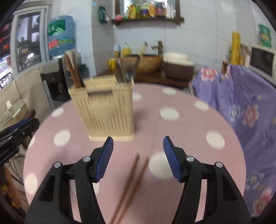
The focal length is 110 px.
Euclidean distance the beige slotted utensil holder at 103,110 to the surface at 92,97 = 0.038 m
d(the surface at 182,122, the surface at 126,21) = 1.139 m
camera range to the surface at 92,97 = 0.198 m
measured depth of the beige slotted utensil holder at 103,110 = 0.219 m
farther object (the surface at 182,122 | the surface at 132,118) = The surface at 182,122
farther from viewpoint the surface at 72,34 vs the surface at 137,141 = The surface at 72,34
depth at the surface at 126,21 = 0.820 m
